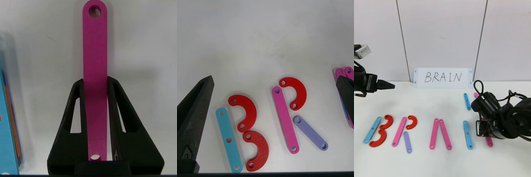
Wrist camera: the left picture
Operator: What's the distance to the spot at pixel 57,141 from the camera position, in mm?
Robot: 81 mm
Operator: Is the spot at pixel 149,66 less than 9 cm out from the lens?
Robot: no
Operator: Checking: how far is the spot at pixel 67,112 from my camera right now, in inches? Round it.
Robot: 4 in
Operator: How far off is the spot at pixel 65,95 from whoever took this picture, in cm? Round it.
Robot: 13 cm
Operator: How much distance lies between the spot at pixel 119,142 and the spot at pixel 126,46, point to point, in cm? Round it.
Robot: 8 cm
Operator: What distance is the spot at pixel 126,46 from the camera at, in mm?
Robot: 127 mm
